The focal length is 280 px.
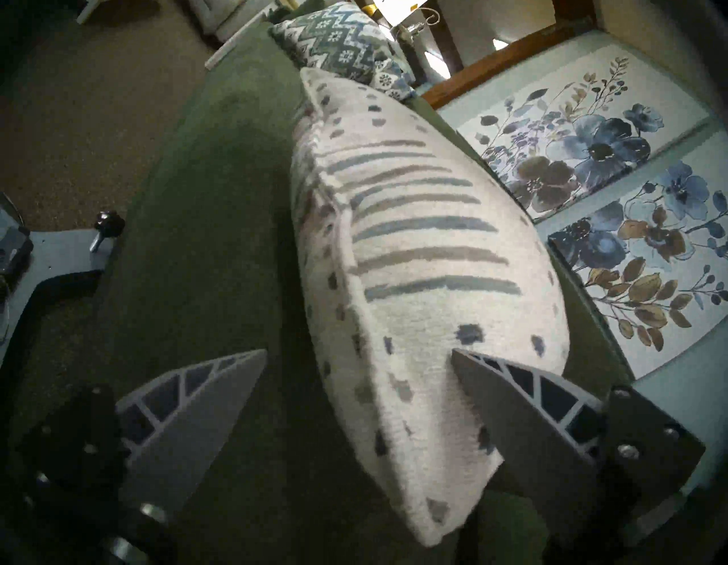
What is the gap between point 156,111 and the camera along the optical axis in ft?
3.08

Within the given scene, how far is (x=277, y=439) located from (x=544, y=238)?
1.21 m

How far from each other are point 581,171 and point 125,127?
176.7 cm

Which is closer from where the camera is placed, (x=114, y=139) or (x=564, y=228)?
(x=114, y=139)

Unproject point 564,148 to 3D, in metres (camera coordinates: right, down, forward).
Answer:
(0.940, -0.602, 1.118)

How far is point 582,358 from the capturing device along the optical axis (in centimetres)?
55.0

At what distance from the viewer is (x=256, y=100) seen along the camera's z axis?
46.5 centimetres

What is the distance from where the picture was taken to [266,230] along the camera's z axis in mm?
294

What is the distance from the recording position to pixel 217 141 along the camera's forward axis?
0.35m

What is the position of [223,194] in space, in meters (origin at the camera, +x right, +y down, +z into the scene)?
(-0.151, -0.095, 0.296)

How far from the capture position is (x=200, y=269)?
0.23m

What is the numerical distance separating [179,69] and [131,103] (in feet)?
1.91

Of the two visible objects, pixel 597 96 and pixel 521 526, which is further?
pixel 597 96

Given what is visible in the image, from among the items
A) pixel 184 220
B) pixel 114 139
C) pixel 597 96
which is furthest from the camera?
pixel 597 96

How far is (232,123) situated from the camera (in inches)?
15.43

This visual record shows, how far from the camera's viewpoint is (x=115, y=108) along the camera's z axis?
29.85 inches

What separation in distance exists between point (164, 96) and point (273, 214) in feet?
4.10

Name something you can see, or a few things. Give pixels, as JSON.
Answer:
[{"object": "cushion", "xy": [413, 295]}]
